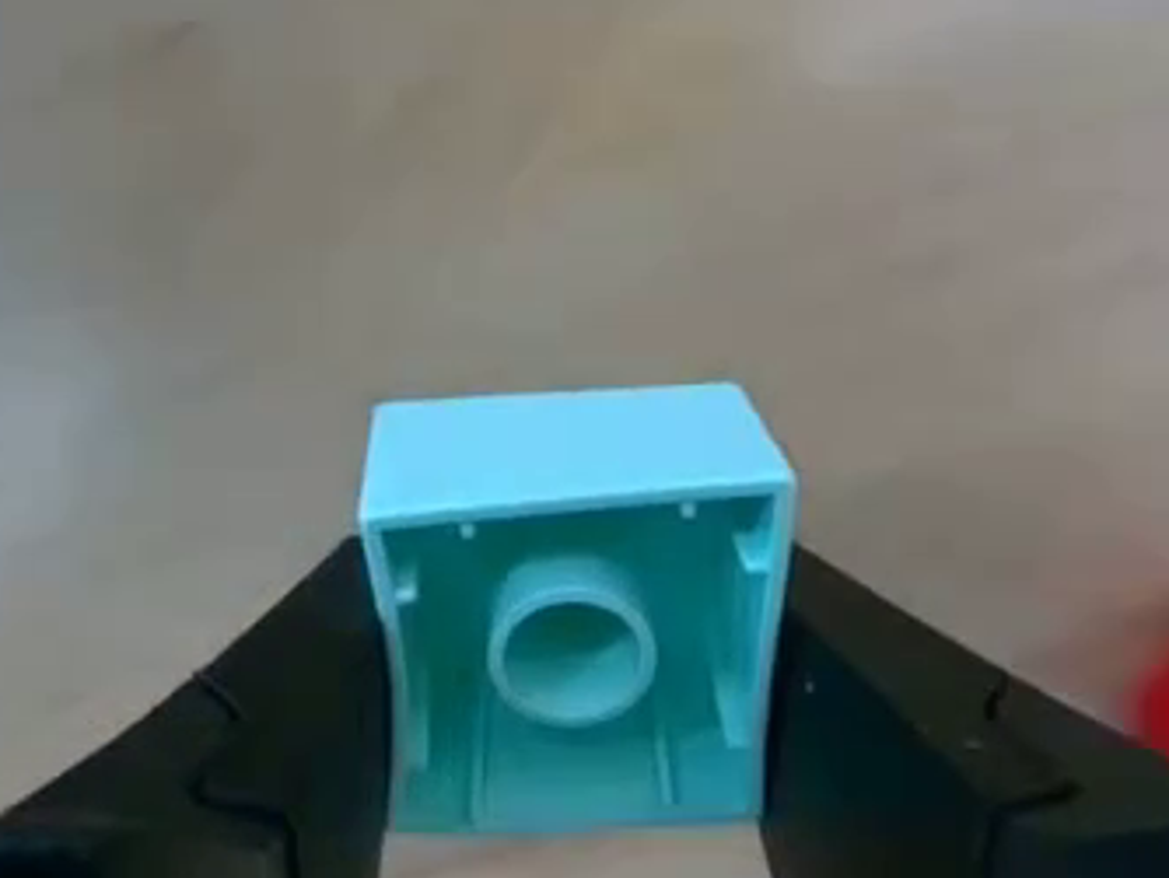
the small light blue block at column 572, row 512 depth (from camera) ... 0.091 m
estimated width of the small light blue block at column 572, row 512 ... 0.030 m
